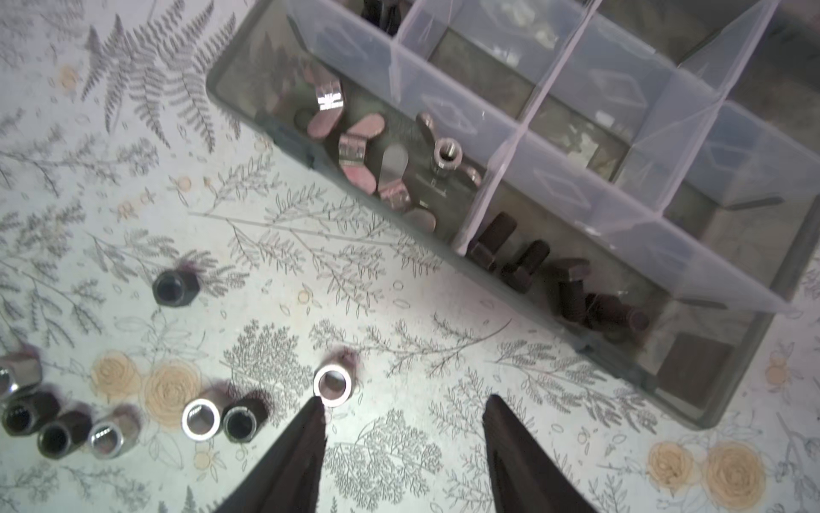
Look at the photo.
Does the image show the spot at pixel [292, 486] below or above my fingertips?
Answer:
Below.
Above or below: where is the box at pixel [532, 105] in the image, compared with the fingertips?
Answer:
Above.
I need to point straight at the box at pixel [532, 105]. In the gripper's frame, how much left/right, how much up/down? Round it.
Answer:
Right: 6 cm; up: 8 cm.
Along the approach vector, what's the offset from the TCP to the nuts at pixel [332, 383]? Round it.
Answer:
7 cm.
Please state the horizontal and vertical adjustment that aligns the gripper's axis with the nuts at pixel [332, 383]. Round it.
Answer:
Left: 5 cm; down: 7 cm.
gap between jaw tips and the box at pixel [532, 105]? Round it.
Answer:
14 cm.
